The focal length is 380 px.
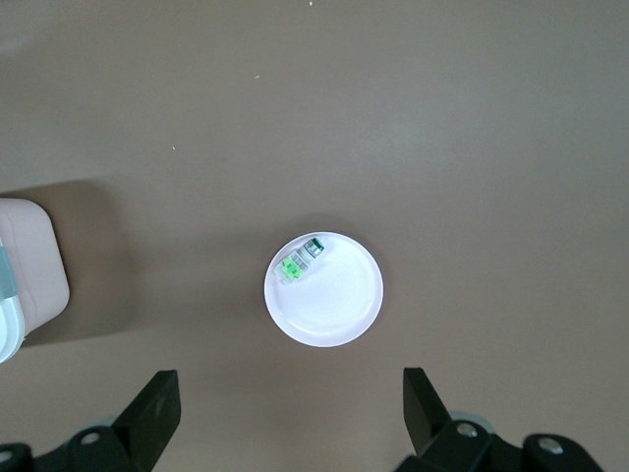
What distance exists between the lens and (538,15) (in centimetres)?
53.5

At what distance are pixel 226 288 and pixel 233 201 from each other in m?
0.14

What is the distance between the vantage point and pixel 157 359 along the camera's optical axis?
640 millimetres

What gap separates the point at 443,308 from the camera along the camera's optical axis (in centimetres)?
60.6

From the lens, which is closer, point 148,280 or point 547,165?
point 547,165

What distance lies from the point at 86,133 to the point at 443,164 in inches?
21.73

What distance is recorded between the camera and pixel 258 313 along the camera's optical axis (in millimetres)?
620

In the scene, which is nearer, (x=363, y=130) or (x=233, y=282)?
(x=363, y=130)

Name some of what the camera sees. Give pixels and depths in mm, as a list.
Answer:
- box (25,265): 518 mm

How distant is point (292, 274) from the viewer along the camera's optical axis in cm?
57.8

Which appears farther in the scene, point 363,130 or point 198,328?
point 198,328

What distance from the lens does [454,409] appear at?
24.83 inches

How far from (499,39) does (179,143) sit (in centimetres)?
49.7

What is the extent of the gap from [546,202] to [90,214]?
2.342ft

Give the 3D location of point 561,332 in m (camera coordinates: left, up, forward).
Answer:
(-0.393, -0.153, 0.604)

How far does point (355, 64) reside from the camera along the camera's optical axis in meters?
0.56

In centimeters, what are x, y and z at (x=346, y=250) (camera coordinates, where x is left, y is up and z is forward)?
(-4.6, -2.0, 59.4)

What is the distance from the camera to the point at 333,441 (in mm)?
649
